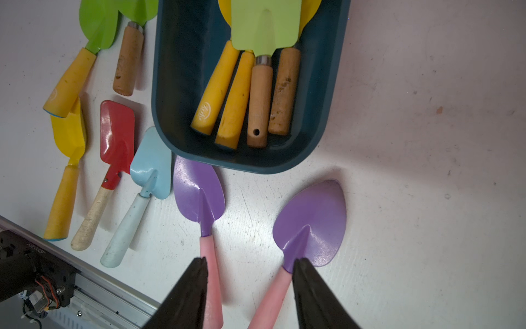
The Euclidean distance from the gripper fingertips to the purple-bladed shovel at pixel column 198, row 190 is 170mm.
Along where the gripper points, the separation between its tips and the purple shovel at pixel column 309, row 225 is 95mm.
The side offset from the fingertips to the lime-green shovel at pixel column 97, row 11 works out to 227mm left.
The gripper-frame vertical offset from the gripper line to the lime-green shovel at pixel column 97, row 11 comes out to 152mm up.
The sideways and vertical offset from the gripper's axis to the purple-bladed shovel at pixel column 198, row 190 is 77mm left and 51mm down.
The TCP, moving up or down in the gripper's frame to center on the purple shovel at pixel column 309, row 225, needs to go 63mm down.
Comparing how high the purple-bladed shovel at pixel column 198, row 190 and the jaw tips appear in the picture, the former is higher.
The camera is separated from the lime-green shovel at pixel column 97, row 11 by 263mm.
